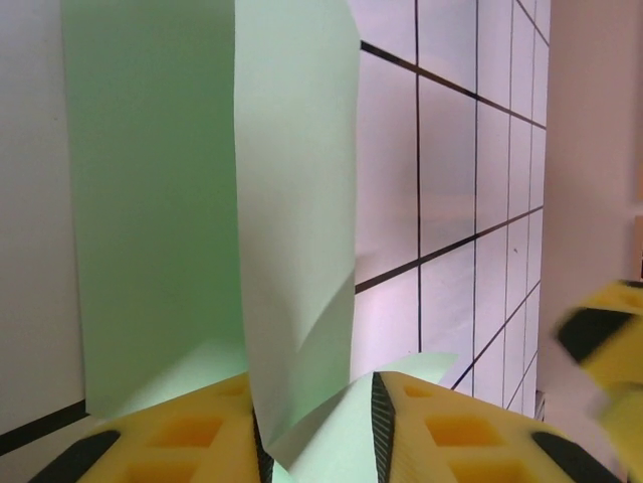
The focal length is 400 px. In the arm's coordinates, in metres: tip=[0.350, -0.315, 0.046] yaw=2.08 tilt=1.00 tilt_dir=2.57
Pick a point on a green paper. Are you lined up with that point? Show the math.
Green paper: at (151, 62)
Going straight down, the gripper lands at: (225, 358)
Offset right in the picture: about -0.021 m
Offset up in the picture: about 0.077 m
Picture right, in the arm's axes = (cos(yaw), sin(yaw)) = (cos(2.08), sin(2.08)) = (-0.487, 0.873)
Picture up, in the arm's axes = (-sin(yaw), cos(yaw)) = (-0.873, -0.487)
Move = offset right * picture right + offset up * picture up = -0.021 * (-0.487, 0.873) + 0.077 * (-0.873, -0.487) = (-0.057, -0.056) m
Goal = tip + move = (0.350, -0.315) + (-0.057, -0.056) = (0.293, -0.371) m
Distance to move = sqrt((-0.057)^2 + (-0.056)^2) = 0.080 m
Lined up (within 0.02 m)? 0.080 >= 0.02, so no
